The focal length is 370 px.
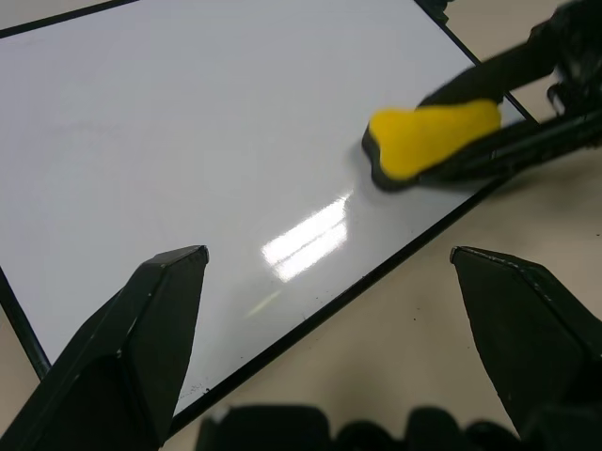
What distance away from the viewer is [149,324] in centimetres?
6.7

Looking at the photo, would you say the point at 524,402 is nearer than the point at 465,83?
Yes

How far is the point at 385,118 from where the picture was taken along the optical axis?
17.0 cm

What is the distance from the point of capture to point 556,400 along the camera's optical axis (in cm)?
6.6

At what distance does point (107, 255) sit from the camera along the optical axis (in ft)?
0.475

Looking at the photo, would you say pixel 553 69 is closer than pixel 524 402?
No

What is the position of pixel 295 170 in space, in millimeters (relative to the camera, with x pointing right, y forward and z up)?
(-2, 178, 28)

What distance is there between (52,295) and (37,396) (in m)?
0.093

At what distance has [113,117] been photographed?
0.561 feet

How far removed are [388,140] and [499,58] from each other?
6.4cm

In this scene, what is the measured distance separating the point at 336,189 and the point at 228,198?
0.051m

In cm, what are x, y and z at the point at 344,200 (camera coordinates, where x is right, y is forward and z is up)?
(2.1, 17.6, 1.3)

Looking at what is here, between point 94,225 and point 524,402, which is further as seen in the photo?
point 94,225

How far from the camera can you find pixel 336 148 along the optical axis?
0.612ft

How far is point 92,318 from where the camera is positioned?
0.065 metres

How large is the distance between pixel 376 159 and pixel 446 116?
3.6 cm

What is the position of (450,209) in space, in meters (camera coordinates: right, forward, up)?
(0.073, 0.181, 0.010)

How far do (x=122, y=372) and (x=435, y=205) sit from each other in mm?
156

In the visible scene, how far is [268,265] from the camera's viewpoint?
0.156 meters

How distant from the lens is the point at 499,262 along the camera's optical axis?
0.084 m
